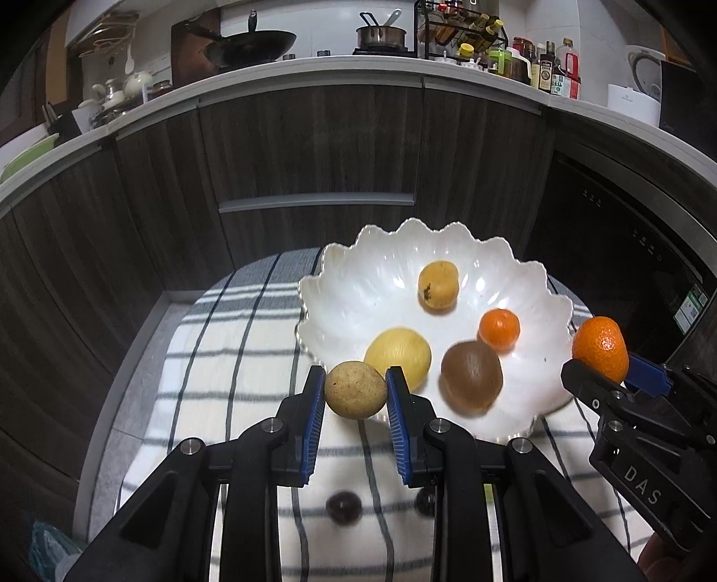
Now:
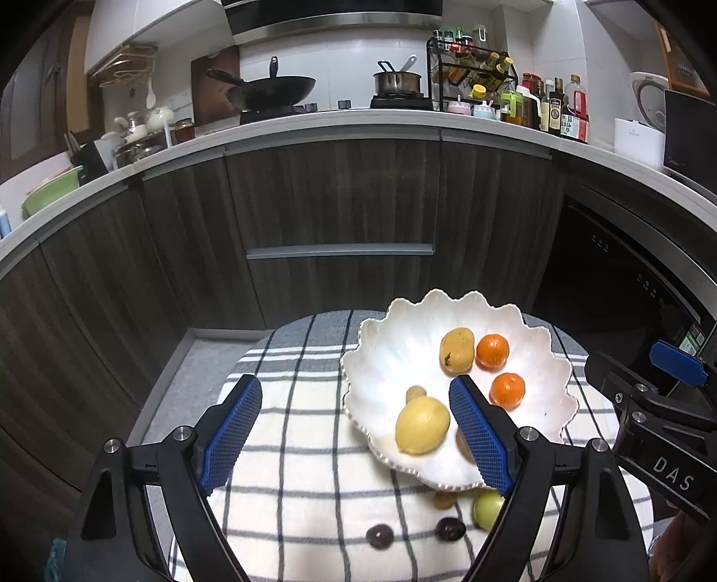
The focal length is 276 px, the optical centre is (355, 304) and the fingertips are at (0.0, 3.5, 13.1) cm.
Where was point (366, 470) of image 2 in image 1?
[328, 422]
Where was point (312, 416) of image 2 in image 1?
[267, 357]
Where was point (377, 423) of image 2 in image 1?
[340, 360]
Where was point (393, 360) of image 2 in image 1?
[362, 289]
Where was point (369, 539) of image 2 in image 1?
[329, 510]
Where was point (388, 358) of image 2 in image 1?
[356, 287]
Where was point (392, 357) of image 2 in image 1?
[361, 286]
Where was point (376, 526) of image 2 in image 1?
[338, 493]
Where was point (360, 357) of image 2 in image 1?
[322, 283]
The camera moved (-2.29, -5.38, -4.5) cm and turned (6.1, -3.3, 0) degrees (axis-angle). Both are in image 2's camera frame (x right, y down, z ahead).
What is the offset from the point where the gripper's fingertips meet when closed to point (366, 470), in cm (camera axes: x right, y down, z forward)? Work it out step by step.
Match in image 1: (328, 422)
Lens distortion: too large to triangulate
Depth by eye ≈ 25.9 cm
Right of the camera ≈ 1.2 cm
Down from the camera ≈ 18.0 cm
From the fingertips = (right, down, depth) - fingertips = (1.2, 18.0, 25.9) - (0.0, 3.5, 13.1) = (1.2, 14.5, 12.8) cm
Between the fingers? no
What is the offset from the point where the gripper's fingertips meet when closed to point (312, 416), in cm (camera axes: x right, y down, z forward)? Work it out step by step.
Match in image 1: (267, 357)
Lens distortion: small
Corrected for the turn = (267, 357) rotated by (-6.1, 3.3, 0) degrees = (282, 387)
Parallax in x = 282 - 312 = -30 px
Pixels from centre = 282 - 355 = -73 px
Depth = (focal length * move right - pixels from centre * move ahead) / parallax = (276 * (-2.29) - (-73) * (-4.5)) / (-30) = (-632.04 - 328.5) / (-30) = -960.54 / (-30) = 32.0 cm
Right of the camera ≈ -5.4 cm
Down from the camera ≈ 14.0 cm
From the fingertips = (right, down, depth) - fingertips = (-5.4, 14.0, 32.0) - (0.0, 3.5, 13.1) = (-5.4, 10.5, 18.9) cm
Between the fingers? no
